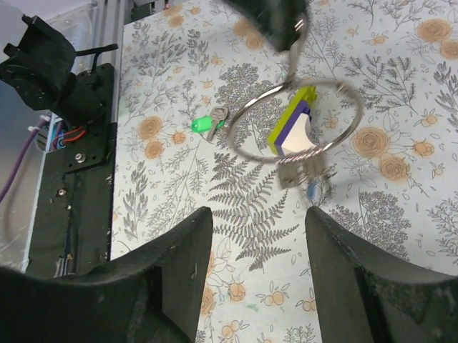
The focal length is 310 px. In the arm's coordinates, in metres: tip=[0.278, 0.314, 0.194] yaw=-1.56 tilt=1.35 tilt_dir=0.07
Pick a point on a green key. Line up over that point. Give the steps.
Green key: pixel (202, 123)
Spot straight below the gripper: (306, 273)
Gap right in the image ~ -0.126 m
Gap up in the image ~ 0.203 m
Image right, in the arm's axes = (cos(yaw), sin(yaw)) = (cos(-1.56), sin(-1.56)) = (0.011, -1.000)
Image up, in the arm's axes = (-sin(yaw), cos(yaw)) = (1.000, 0.011)
Move = gap right * image right + gap up * image up = -0.126 * (0.011, -1.000) + 0.203 * (1.000, 0.011) = (0.202, 0.128) m
Target = tip + move = (0.278, 0.314) + (0.202, 0.128) = (0.480, 0.442) m
Distance to move = sqrt(0.202**2 + 0.128**2) = 0.239 m
Lined up before moving (within 0.02 m)? 0.239 >= 0.02, so no
